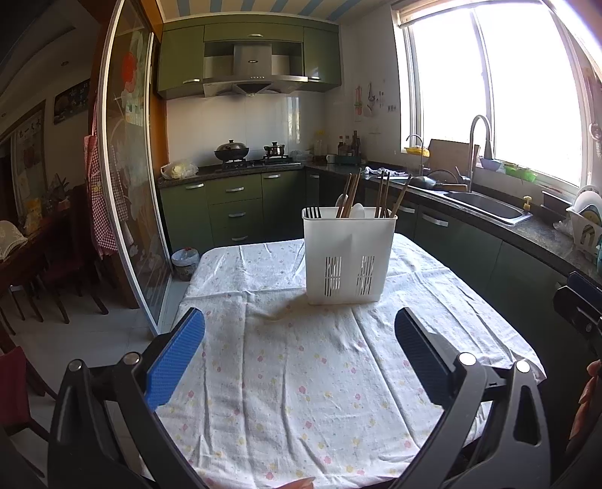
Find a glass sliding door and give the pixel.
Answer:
(132,188)

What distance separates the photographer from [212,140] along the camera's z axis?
2063 mm

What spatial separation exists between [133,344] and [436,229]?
1708 millimetres

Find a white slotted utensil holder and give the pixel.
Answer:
(348, 256)

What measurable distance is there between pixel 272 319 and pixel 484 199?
1.155 metres

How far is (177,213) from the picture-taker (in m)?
1.724

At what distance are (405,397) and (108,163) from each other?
1316 millimetres

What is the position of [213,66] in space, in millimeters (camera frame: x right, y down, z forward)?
(-879, -1846, 1710)

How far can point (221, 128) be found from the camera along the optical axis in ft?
6.712

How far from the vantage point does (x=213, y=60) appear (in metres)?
1.680

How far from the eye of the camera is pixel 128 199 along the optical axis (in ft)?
3.408

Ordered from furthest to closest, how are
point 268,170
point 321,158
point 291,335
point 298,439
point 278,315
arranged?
1. point 321,158
2. point 268,170
3. point 278,315
4. point 291,335
5. point 298,439

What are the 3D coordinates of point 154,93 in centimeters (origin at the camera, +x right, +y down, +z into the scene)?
(-129.3, -136.5, 142.0)

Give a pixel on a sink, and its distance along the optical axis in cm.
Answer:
(485,205), 86.4 cm

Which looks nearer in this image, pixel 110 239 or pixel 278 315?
pixel 278 315

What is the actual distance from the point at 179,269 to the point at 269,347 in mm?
1672

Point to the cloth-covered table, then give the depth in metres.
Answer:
[301, 376], 0.260 metres

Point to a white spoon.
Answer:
[358,211]

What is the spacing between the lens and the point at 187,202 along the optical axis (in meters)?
1.720

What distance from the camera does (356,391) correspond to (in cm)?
23.5

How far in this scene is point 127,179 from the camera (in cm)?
102.4

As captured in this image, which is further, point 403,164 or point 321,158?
point 321,158
